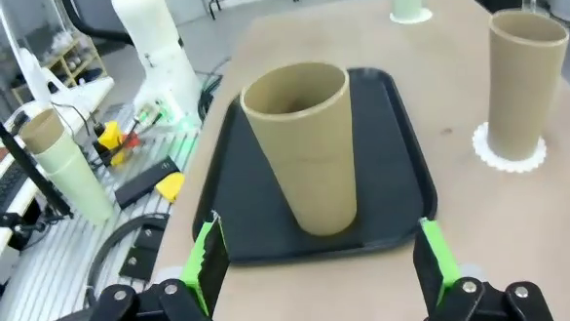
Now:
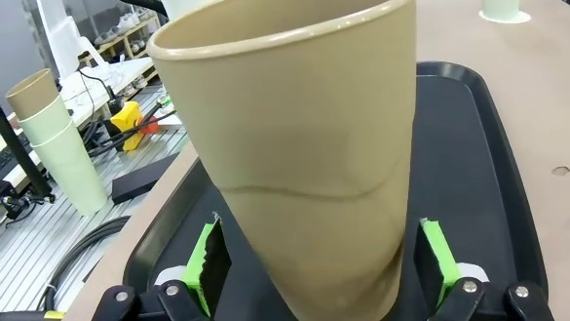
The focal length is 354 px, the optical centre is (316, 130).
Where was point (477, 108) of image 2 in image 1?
[389, 98]
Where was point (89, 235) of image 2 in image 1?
[109, 239]
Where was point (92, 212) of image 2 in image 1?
[103, 220]
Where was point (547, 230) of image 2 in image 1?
[436, 167]
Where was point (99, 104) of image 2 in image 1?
[77, 128]
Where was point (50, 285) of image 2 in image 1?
[88, 286]
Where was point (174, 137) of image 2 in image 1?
[154, 146]
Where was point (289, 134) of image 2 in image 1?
[312, 138]
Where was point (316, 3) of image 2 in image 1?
[299, 72]
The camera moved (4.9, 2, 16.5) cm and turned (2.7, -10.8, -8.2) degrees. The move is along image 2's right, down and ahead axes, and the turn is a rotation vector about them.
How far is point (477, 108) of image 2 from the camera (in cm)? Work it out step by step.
Same point in image 1: (389, 98)
Lens distortion: too large to triangulate
Depth by eye ≈ 31.2 cm
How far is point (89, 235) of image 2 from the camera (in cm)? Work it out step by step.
Same point in image 1: (109, 239)
Lens distortion: too large to triangulate
Depth by eye ≈ 45.1 cm
